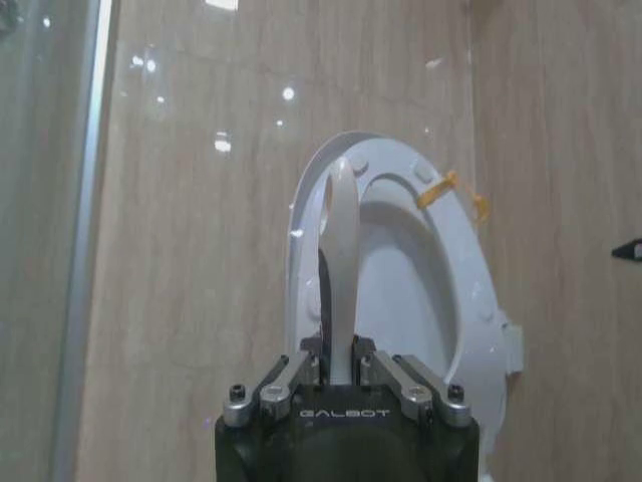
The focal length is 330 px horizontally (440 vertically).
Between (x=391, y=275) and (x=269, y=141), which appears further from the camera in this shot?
(x=269, y=141)

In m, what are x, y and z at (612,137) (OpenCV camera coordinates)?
(0.639, -0.181, 0.715)

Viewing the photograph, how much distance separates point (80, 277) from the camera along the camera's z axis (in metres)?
0.711

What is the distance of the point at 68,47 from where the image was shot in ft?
2.421

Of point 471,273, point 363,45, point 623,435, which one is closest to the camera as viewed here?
point 471,273

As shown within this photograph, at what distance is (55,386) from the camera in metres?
0.662

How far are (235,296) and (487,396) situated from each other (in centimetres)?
56.1

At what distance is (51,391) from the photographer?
2.142ft

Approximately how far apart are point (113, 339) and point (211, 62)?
57.4cm

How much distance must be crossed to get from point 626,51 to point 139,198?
111.7 cm

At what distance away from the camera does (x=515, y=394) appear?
3.009 ft

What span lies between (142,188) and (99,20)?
32.4cm

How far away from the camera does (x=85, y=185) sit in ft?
2.362

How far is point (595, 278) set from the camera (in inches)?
28.82

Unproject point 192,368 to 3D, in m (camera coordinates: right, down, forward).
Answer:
(-0.299, 0.208, 0.743)

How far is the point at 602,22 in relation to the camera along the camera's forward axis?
2.473ft

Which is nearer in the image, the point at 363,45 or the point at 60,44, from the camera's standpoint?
the point at 60,44
